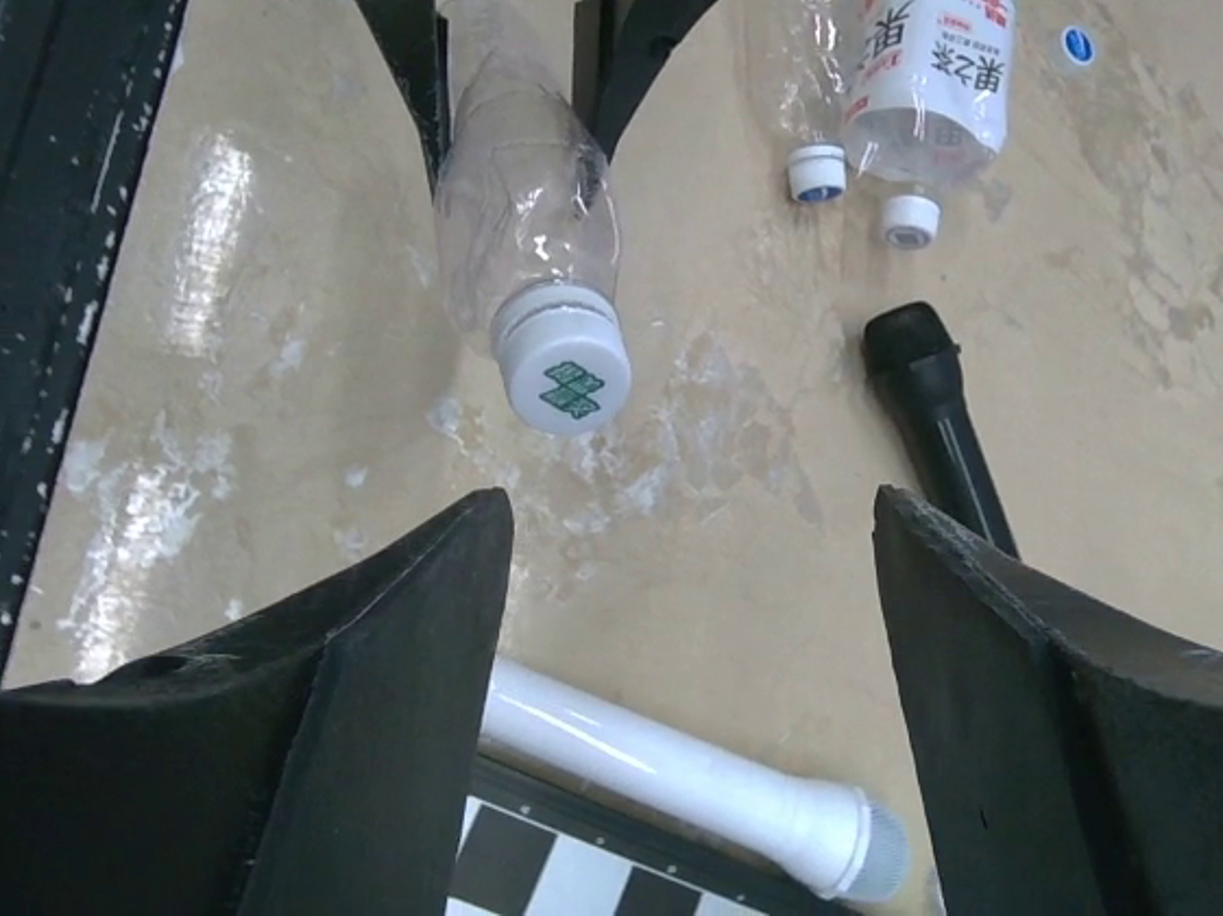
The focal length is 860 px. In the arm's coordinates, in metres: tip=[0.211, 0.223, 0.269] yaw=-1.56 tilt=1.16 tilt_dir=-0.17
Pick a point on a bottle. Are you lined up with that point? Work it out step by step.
Bottle: pixel (524, 206)
Where the gripper would land, going straight down: (476, 576)
Offset right in the image ≈ -0.021 m, ignoring height (the point only appears right of the landing spot because of the viewpoint)
Offset up in the image ≈ 0.082 m
Image right, in the arm's axes = (cos(yaw), sin(yaw)) = (cos(-1.56), sin(-1.56)) = (0.011, -1.000)
Image up, in the arm's axes = (-sin(yaw), cos(yaw)) = (1.000, 0.011)
Move = offset right × image right + offset up × image up = -0.021 × (0.011, -1.000) + 0.082 × (1.000, 0.011) = (0.082, 0.022) m
Goal = tip + move = (0.211, 0.223) + (0.082, 0.022) = (0.293, 0.245) m
Length of the move = √(0.082² + 0.022²) = 0.085 m
Lined up (within 0.02 m)? 0.085 ≥ 0.02, so no
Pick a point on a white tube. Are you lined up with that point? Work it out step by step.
White tube: pixel (820, 829)
Where the gripper would land, going straight down: (476, 576)
Offset right in the image ≈ 0.148 m
Offset up in the image ≈ -0.109 m
Image right, in the arm's axes = (cos(yaw), sin(yaw)) = (cos(-1.56), sin(-1.56)) = (0.011, -1.000)
Image up, in the arm's axes = (-sin(yaw), cos(yaw)) = (1.000, 0.011)
Move = offset right × image right + offset up × image up = 0.148 × (0.011, -1.000) + (-0.109) × (1.000, 0.011) = (-0.107, -0.149) m
Goal = tip + move = (0.211, 0.223) + (-0.107, -0.149) = (0.104, 0.074) m
Length of the move = √((-0.107)² + (-0.149)²) = 0.183 m
Lined up (within 0.02 m)? 0.183 ≥ 0.02, so no
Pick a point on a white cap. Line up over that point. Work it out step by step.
White cap: pixel (559, 343)
Where the gripper would land, going straight down: (476, 576)
Offset right in the image ≈ -0.016 m, ignoring height (the point only appears right of the landing spot because of the viewpoint)
Offset up in the image ≈ 0.040 m
Image right, in the arm's axes = (cos(yaw), sin(yaw)) = (cos(-1.56), sin(-1.56)) = (0.011, -1.000)
Image up, in the arm's axes = (-sin(yaw), cos(yaw)) = (1.000, 0.011)
Move = offset right × image right + offset up × image up = -0.016 × (0.011, -1.000) + 0.040 × (1.000, 0.011) = (0.040, 0.016) m
Goal = tip + move = (0.211, 0.223) + (0.040, 0.016) = (0.251, 0.239) m
Length of the move = √(0.040² + 0.016²) = 0.043 m
Lined up before moving (within 0.02 m)? 0.043 ≥ 0.02, so no
